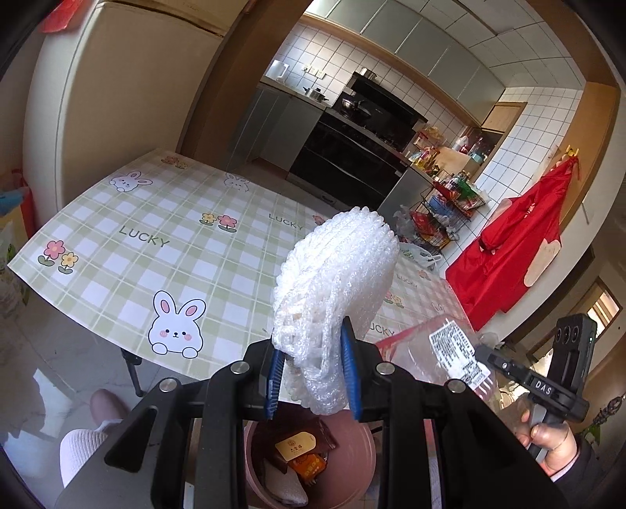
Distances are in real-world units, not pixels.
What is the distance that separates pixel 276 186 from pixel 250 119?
733 mm

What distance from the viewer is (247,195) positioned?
1.915 ft

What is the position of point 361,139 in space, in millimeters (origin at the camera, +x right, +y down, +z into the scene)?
(436, -1058, 1887)

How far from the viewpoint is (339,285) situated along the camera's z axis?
0.11 metres

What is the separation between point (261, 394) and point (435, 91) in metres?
2.76

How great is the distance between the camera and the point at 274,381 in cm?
6.9

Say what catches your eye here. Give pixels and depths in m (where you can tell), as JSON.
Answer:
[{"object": "white foam net sleeve", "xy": [337, 290]}, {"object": "pink trash bin", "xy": [364, 450], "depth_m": 0.358}, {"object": "red apron", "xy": [513, 251], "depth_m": 0.774}]

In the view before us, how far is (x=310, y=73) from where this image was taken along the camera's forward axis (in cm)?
201.2

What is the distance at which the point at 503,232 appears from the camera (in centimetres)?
85.8

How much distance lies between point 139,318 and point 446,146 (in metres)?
2.86

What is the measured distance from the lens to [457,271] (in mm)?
1155

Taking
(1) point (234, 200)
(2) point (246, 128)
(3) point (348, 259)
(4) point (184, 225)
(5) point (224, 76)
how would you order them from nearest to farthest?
(3) point (348, 259), (4) point (184, 225), (1) point (234, 200), (5) point (224, 76), (2) point (246, 128)

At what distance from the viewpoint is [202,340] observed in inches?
10.46

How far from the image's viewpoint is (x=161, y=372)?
57.0 centimetres

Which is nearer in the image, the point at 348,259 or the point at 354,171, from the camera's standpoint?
the point at 348,259

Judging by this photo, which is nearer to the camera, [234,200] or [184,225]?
[184,225]

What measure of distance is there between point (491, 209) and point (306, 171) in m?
1.61

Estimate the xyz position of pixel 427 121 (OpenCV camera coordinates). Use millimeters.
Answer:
(1180, -1411, 1957)
